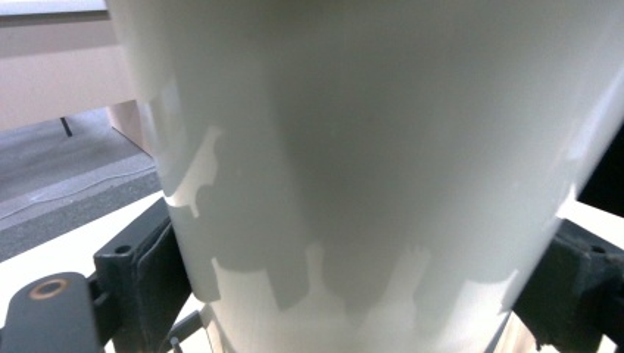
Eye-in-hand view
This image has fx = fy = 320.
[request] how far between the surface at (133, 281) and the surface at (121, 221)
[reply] They're about 300 millimetres apart.
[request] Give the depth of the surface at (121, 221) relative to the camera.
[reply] Somewhere near 317 millimetres.
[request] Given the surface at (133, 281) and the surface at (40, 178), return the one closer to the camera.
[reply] Should be the surface at (133, 281).
